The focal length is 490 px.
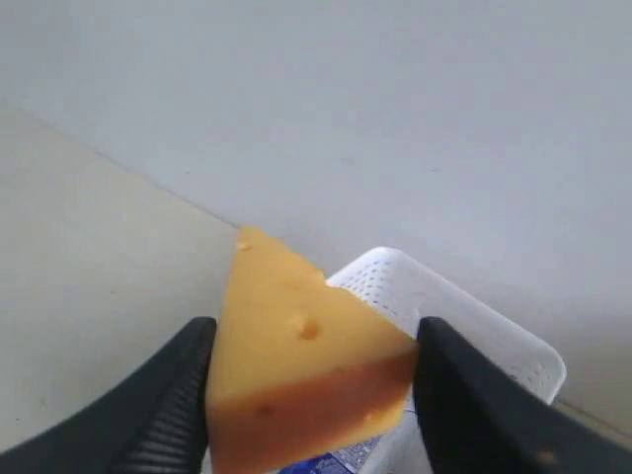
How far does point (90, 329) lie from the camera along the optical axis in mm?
372

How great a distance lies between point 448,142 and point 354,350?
0.256 m

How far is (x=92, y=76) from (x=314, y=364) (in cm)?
49.2

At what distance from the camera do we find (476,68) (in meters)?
0.307

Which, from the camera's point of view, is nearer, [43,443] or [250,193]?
[43,443]

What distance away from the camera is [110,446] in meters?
0.066

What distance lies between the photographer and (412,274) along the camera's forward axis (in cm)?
35.6

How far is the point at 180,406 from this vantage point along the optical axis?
0.302 ft

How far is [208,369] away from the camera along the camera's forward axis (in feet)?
0.353

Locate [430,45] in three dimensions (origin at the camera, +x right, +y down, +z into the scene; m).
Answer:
(0.075, -0.110, 0.316)

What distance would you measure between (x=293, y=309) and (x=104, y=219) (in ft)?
1.338

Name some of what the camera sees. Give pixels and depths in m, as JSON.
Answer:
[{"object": "cheese wedge", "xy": [297, 365], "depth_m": 0.104}]

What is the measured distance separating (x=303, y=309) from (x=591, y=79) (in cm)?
24.9

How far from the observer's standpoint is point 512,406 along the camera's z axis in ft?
0.259

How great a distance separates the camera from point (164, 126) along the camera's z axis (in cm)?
48.0

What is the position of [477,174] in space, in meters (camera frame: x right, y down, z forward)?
(0.113, -0.030, 0.338)

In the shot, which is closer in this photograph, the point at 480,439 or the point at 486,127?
the point at 480,439

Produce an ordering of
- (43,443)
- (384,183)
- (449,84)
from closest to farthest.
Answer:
1. (43,443)
2. (449,84)
3. (384,183)
